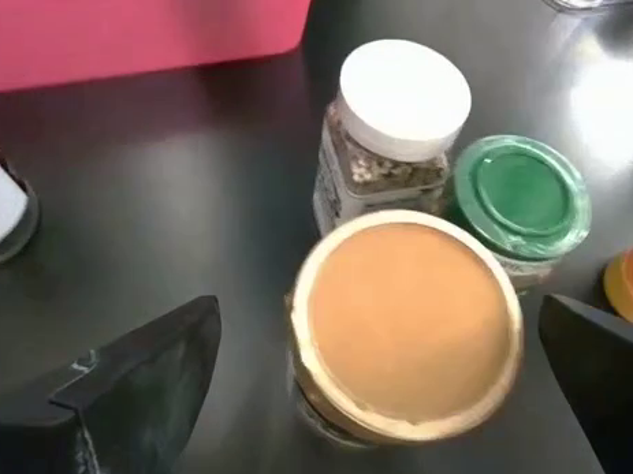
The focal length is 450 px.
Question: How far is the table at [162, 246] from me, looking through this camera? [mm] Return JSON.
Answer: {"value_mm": 227}

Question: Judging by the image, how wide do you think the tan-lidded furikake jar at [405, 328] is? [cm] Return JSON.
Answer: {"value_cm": 5.8}

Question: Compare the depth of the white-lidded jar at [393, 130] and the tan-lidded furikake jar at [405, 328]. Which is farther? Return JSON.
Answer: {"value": "white-lidded jar"}

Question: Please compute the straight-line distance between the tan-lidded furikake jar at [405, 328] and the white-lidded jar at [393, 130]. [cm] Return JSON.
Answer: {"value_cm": 6.5}

